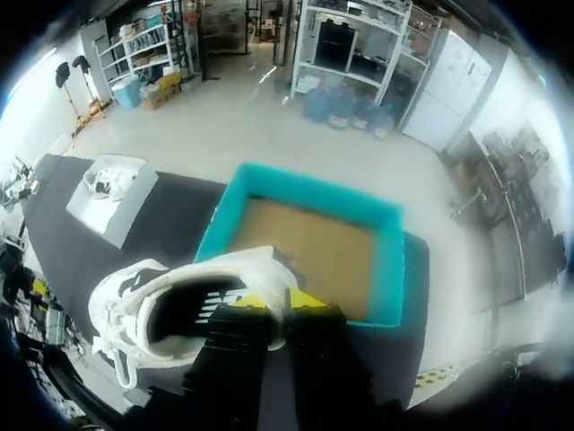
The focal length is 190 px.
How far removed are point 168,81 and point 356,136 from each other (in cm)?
297.4

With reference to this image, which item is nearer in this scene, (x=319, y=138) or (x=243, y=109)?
(x=319, y=138)

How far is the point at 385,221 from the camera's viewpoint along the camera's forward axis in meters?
0.46

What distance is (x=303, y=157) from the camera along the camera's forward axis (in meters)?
1.75

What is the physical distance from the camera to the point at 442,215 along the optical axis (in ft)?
5.13

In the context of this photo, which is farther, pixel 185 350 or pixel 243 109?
pixel 243 109

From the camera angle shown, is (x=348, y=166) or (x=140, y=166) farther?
(x=348, y=166)

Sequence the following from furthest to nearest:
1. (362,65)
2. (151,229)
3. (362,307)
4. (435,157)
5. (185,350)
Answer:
(435,157) > (362,65) > (151,229) > (362,307) > (185,350)

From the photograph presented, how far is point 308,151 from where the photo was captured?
1790mm

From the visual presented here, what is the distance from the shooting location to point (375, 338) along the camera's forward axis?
382mm

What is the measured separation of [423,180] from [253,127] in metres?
2.10

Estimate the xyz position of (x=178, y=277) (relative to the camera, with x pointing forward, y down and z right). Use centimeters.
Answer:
(11.6, 4.3, -7.3)

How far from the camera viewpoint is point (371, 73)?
66.09 inches

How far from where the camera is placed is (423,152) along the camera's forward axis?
6.712 feet

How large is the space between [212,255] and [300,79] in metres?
2.68

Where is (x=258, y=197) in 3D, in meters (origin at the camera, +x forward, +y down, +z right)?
(0.541, -0.057, -0.065)

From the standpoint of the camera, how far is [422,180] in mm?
1772

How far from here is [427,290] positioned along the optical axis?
44.7cm

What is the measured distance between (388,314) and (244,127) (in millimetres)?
2123

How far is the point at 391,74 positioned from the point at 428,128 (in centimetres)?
97.8

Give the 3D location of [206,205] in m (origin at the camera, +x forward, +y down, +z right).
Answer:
(0.539, -0.038, -0.224)

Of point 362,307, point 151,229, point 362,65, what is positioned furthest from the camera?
point 362,65

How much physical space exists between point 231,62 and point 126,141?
3045 millimetres
